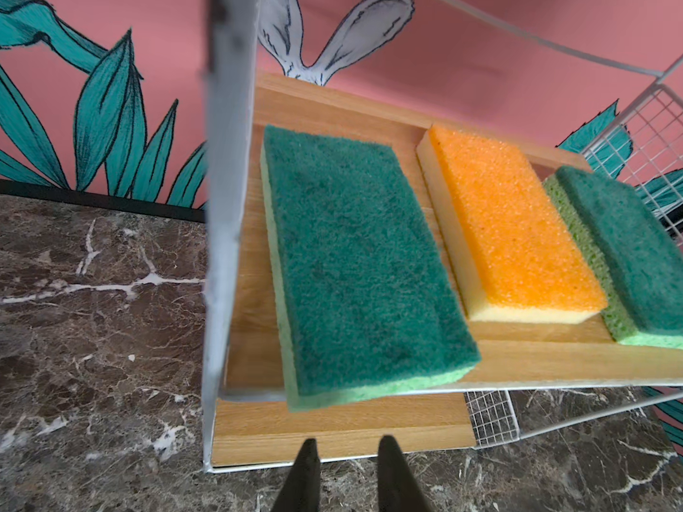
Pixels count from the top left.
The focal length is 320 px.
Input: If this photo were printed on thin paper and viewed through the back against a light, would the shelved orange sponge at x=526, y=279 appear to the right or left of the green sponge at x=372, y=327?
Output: Left.
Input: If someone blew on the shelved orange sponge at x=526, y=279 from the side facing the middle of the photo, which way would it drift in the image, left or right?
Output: Right.
